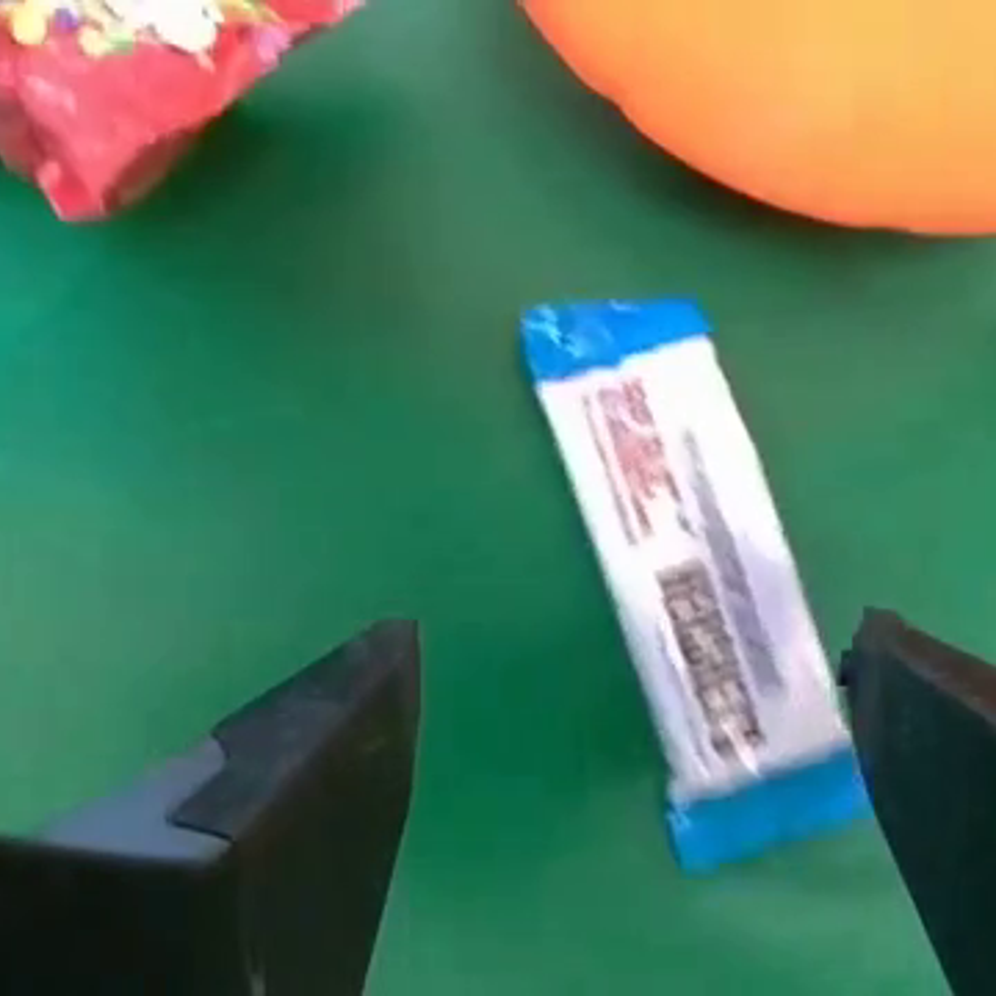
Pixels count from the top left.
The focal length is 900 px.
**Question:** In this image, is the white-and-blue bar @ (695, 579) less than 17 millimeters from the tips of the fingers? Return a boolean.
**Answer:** false

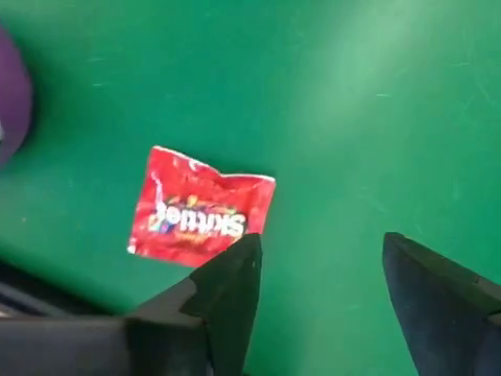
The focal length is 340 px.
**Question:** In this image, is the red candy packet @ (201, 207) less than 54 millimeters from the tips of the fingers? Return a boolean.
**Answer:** false

